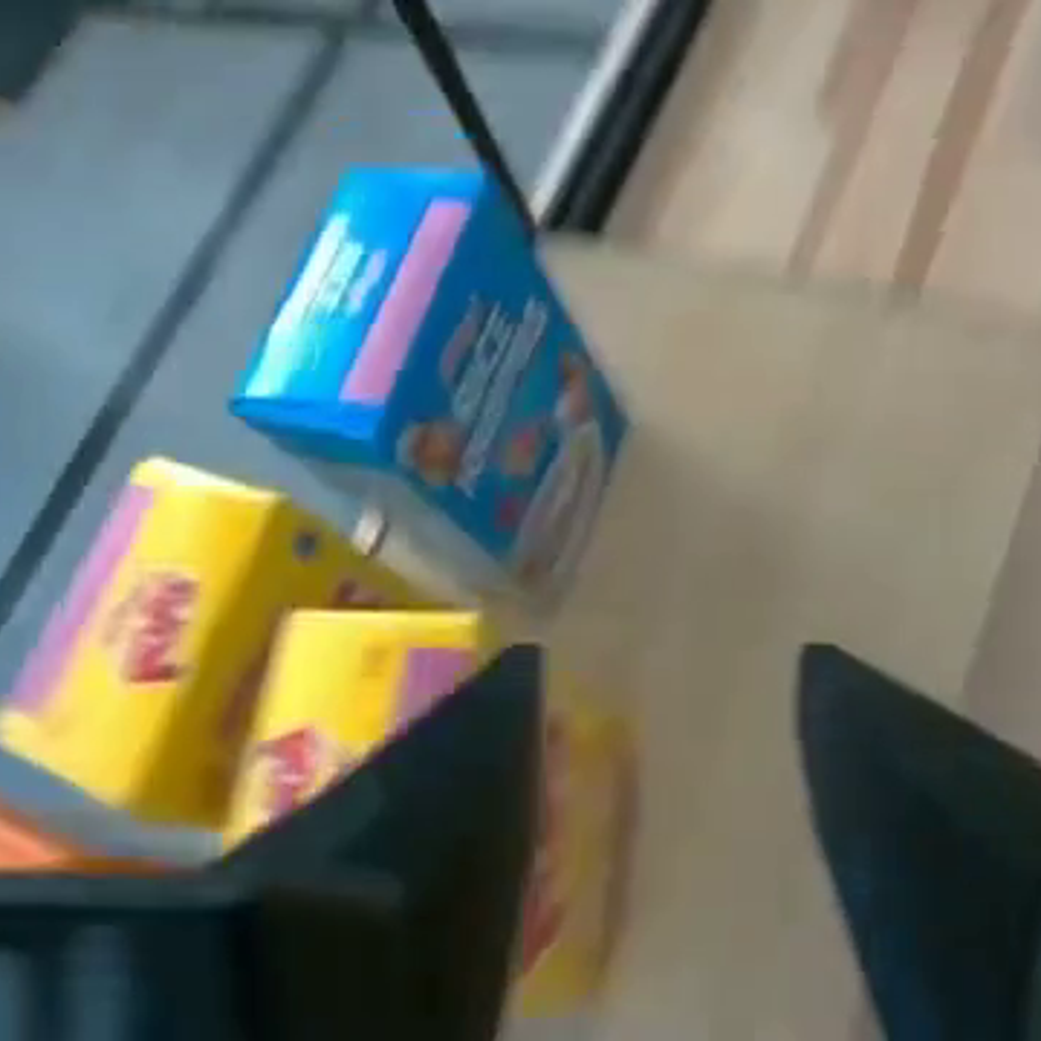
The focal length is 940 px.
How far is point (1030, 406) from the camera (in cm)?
28.2
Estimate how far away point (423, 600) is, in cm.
25.3
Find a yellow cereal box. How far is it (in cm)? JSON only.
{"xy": [125, 709], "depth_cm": 18.8}
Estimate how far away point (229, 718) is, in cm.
19.8
